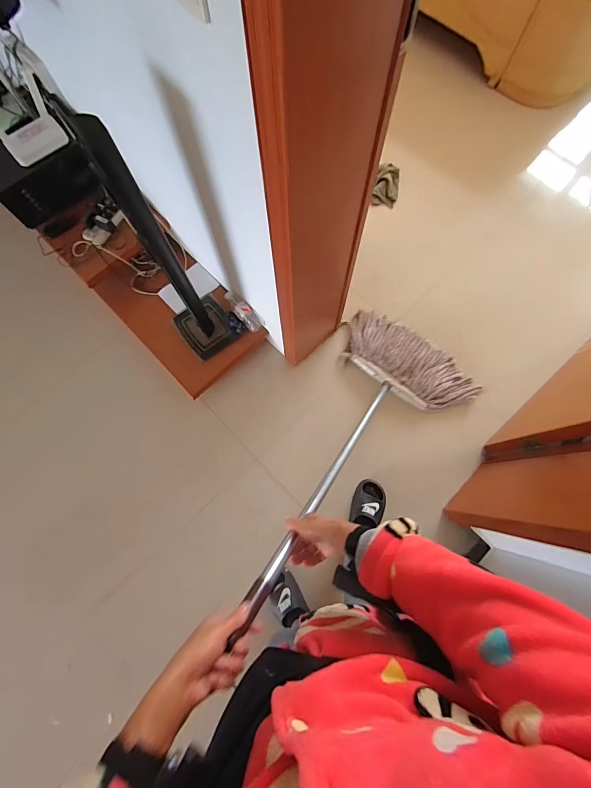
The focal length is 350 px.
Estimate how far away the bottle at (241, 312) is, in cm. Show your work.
Edge pixels: (226, 292), (259, 329)
True span ≈ 19.6 cm
Span in pixels = √((259 − 226)² + (329 − 292)²) = 50 px
Distance = focal length × true span / span in pixels = 350 × 19.6 / 50 = 137.2 cm
